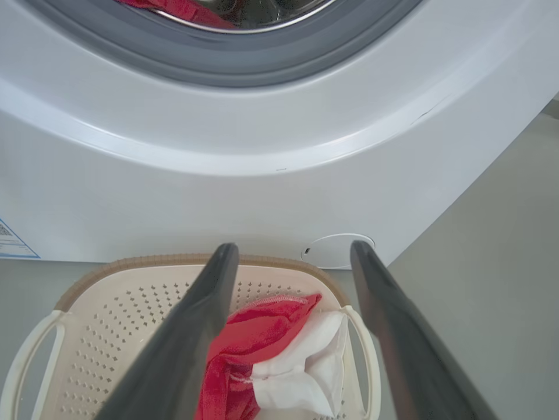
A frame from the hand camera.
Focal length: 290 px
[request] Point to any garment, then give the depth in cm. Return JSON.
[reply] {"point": [259, 344], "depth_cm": 31}
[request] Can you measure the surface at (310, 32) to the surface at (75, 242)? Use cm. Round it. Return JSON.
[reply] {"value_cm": 37}
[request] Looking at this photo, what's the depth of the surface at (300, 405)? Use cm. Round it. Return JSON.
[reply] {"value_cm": 30}
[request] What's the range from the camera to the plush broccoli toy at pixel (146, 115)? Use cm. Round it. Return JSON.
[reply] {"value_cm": null}
